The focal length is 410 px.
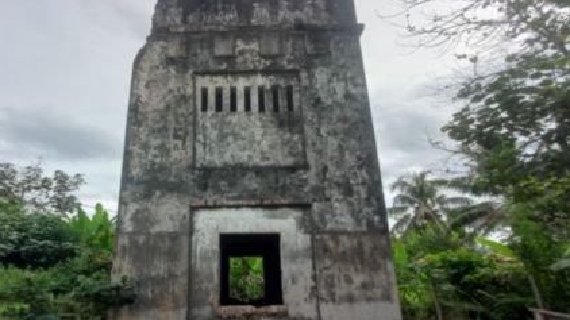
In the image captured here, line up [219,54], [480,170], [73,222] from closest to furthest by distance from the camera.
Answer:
[480,170]
[219,54]
[73,222]

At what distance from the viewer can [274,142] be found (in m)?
7.81

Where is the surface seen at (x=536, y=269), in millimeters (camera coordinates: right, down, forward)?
(3993, 1781, 7152)

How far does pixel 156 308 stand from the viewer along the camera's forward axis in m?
6.40

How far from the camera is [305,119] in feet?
26.4

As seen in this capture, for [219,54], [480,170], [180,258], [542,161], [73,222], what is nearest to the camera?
[542,161]

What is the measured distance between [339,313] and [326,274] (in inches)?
25.5

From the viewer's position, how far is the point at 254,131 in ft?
25.8

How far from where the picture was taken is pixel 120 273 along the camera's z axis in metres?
6.51

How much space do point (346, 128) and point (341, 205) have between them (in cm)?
156

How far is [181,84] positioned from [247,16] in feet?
6.98

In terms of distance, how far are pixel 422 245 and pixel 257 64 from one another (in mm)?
6096

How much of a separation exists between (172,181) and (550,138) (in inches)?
216

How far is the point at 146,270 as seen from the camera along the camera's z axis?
6.58 m

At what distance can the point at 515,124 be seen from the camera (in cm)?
482

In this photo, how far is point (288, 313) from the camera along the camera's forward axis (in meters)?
6.69

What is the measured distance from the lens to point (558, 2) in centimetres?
506

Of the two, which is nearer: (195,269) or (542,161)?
(542,161)

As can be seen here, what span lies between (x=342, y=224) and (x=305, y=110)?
2354 millimetres

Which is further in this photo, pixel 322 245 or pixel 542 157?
pixel 322 245

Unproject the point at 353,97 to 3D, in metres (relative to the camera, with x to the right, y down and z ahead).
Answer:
(1.28, -1.22, 8.34)

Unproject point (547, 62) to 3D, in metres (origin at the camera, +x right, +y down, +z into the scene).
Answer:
(2.77, -1.04, 4.88)

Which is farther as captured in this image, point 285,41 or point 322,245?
point 285,41
